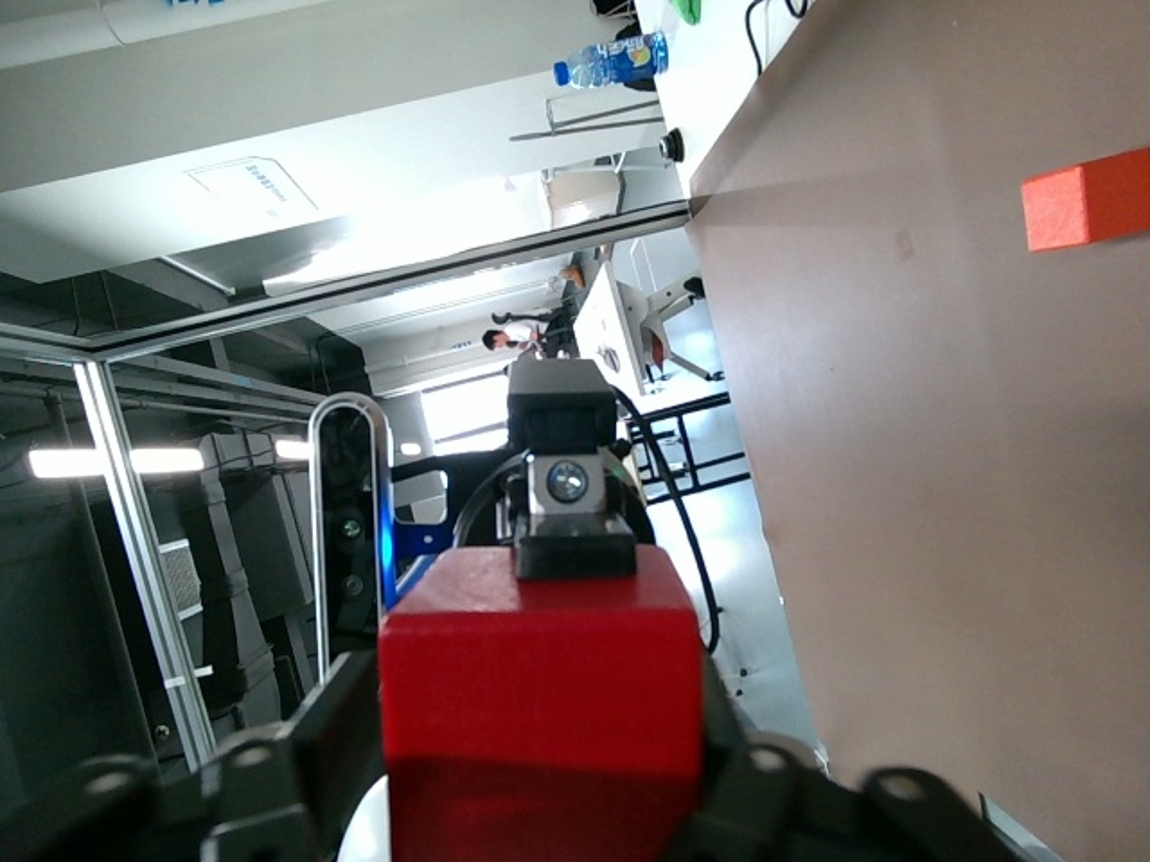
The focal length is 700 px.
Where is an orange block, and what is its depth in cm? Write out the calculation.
Pixel: (1086, 196)
Endpoints: (1082, 164), (1097, 241)
Apparent size = sqrt((1097 - 1082)^2 + (241 - 164)^2) = 78 px
Actual size ≈ 4.8 cm
Depth = focal length * actual size / apparent size = 700 * 4.8 / 78 = 43.1 cm
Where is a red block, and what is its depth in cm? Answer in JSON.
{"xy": [539, 701], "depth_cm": 11.6}
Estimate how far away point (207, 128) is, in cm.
257.4
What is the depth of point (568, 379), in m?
0.171
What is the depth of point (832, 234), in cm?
83.6
